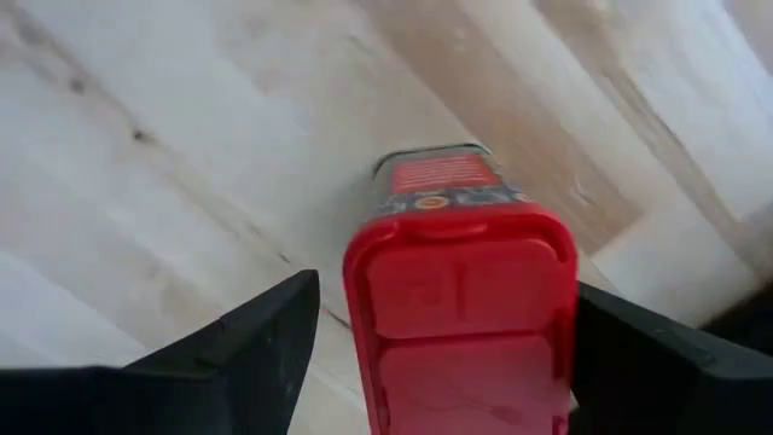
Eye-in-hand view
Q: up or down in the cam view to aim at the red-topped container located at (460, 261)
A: up
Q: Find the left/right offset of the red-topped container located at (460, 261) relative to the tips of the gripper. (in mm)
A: right: 2
